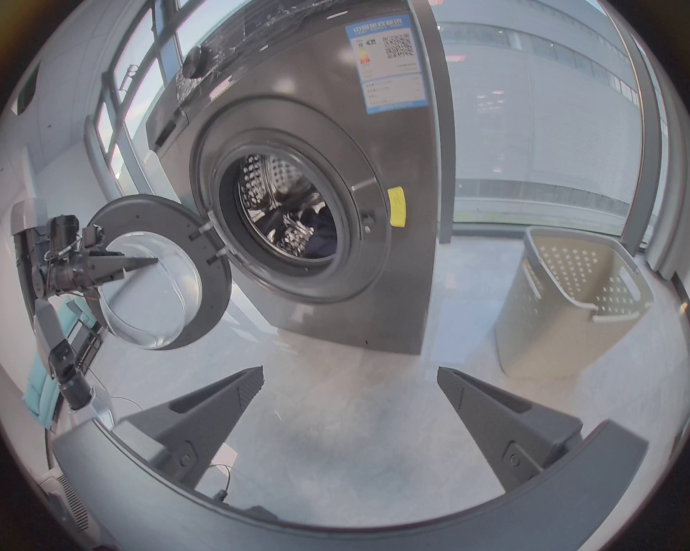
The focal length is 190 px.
The scene depth at point x=277, y=251 is 506 millimetres.
Relative to the camera, point x=445, y=345 sits at a depth of 537 millimetres.
Of point x=358, y=362 and point x=264, y=315, the one farther from the camera is point x=264, y=315.
